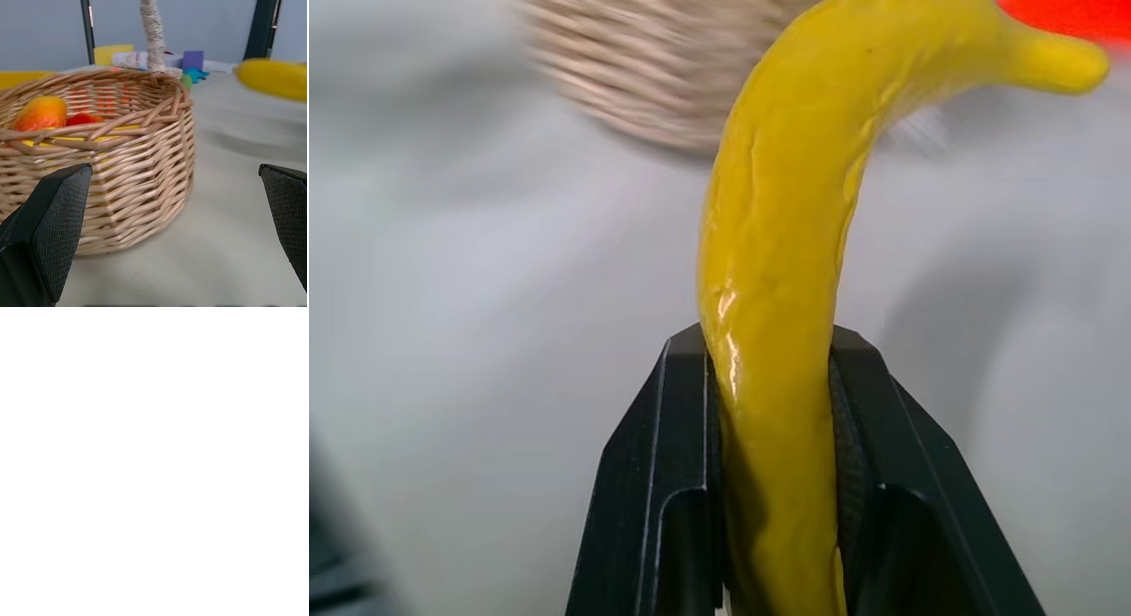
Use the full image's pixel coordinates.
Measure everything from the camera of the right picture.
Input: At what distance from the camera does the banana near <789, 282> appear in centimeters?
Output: 6.9
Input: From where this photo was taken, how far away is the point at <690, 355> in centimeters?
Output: 7.2
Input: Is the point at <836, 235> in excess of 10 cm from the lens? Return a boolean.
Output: False
